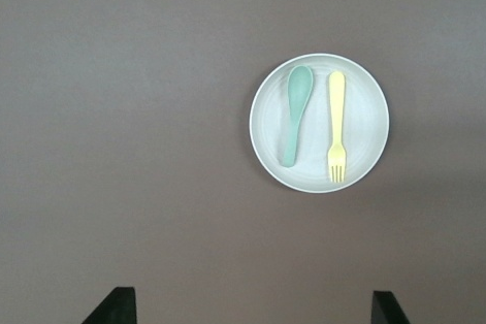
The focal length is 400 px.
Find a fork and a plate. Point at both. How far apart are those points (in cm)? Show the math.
Fork: pixel (336, 79), depth ≈ 57.4 cm
Plate: pixel (366, 110), depth ≈ 58.7 cm
Difference in the image plane ≈ 6.3 cm
Depth difference = 58.7 - 57.4 = 1.3 cm
Distance = √(difference in the image plane² + depth difference²) = √(6.3² + 1.3²) = 6.4 cm
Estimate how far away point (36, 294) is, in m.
0.627
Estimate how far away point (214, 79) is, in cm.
58.1
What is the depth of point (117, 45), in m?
0.569
